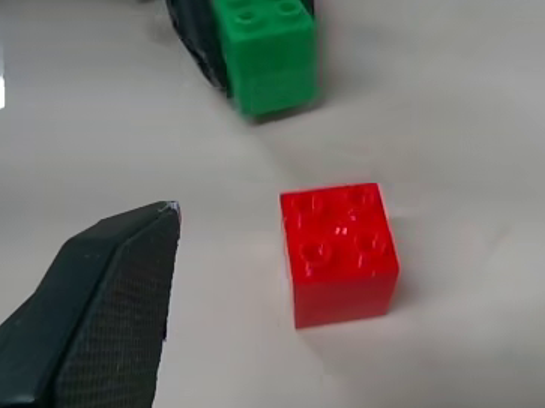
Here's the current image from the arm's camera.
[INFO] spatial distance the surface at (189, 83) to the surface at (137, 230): 15 cm
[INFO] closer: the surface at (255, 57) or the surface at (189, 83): the surface at (255, 57)
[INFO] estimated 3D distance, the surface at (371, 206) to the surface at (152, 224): 8 cm
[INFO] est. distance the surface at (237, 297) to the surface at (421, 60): 12 cm
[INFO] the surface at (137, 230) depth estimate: 8 cm
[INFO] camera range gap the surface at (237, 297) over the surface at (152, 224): 9 cm
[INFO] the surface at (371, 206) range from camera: 15 cm
